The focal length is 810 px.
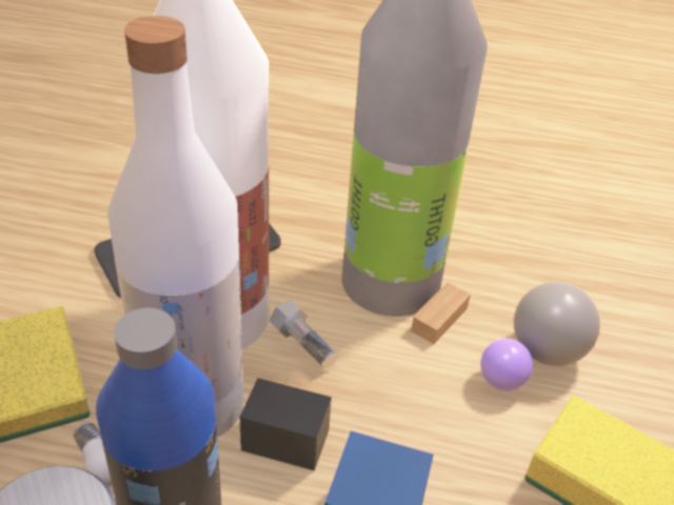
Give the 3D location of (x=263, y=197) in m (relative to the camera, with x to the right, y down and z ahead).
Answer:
(-0.052, -0.039, 0.575)

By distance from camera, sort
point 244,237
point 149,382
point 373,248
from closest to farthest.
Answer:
point 149,382, point 244,237, point 373,248

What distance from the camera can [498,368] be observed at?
0.61m

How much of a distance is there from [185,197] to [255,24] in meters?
0.68

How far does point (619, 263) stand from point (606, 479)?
0.887 ft

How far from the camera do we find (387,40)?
0.54 m

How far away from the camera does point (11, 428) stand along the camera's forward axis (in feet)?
1.86

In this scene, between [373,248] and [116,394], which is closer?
[116,394]

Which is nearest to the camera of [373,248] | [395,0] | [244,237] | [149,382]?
[149,382]

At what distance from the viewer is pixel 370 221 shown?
0.63 metres

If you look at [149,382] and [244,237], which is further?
[244,237]

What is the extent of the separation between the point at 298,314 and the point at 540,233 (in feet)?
0.88

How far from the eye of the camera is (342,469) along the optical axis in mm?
507

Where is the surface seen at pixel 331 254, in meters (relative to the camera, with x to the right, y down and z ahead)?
(-0.005, 0.001, 0.742)

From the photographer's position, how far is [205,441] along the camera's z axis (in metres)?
0.45

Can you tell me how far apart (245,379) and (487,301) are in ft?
0.73

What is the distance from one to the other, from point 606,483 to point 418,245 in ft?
0.72

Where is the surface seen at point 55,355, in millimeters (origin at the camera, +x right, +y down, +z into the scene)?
(-209, 76, 604)

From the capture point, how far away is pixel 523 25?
111.5cm

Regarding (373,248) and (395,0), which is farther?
(373,248)

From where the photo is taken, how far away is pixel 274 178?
0.82 m

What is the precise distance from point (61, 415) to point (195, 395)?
195 millimetres

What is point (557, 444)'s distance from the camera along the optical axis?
0.56m
